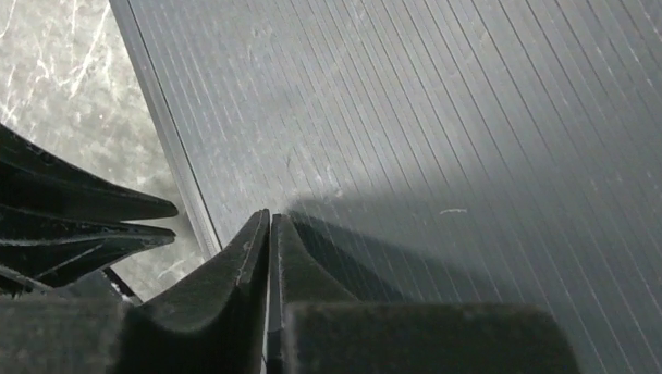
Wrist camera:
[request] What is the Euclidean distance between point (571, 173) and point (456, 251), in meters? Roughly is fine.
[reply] ~0.03 m
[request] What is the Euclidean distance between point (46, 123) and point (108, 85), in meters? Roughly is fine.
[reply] ~0.11 m
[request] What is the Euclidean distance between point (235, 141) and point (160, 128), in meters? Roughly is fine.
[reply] ~0.04 m
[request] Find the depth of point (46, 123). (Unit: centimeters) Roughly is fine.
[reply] ~42 cm
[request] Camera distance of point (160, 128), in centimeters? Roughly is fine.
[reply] ~18 cm
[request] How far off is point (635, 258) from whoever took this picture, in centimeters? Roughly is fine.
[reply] ~11 cm
